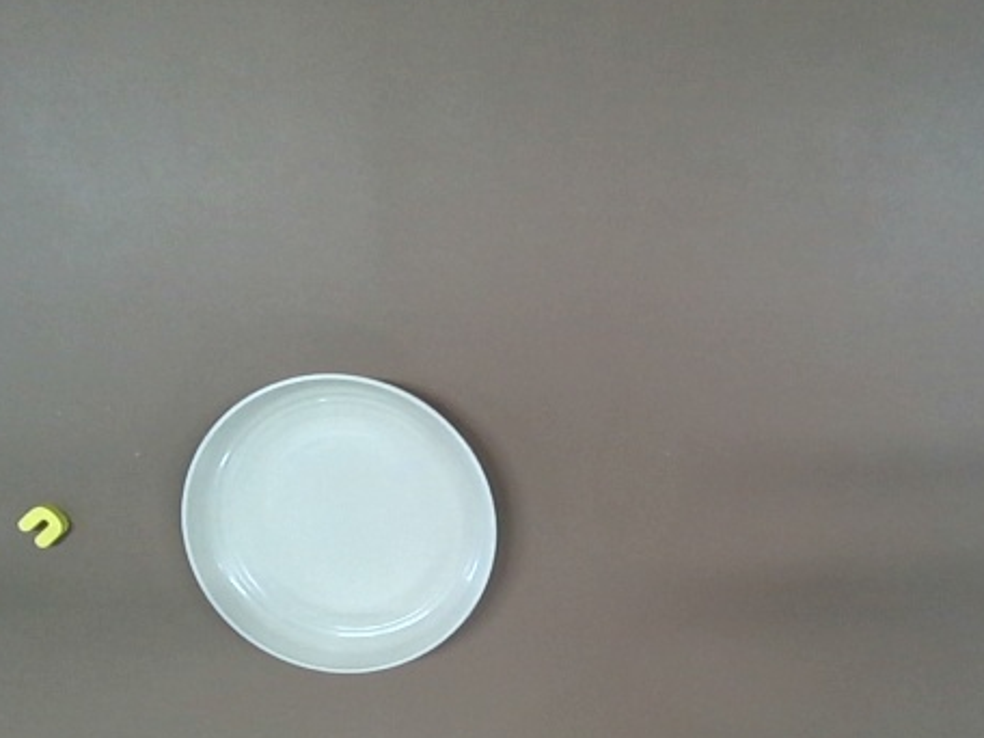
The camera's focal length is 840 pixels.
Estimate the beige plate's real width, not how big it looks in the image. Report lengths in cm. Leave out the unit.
20.1
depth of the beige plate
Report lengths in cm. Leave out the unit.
55.2
